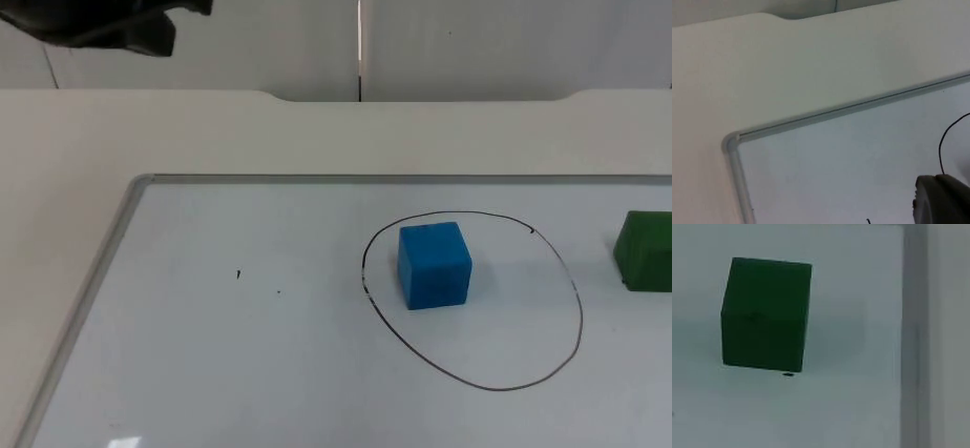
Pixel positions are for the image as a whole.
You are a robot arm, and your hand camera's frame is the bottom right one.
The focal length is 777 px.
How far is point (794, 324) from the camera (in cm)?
45.0
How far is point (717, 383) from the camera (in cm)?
48.4
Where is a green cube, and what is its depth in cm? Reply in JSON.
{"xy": [767, 313], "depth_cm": 45.1}
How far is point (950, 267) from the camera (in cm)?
54.2
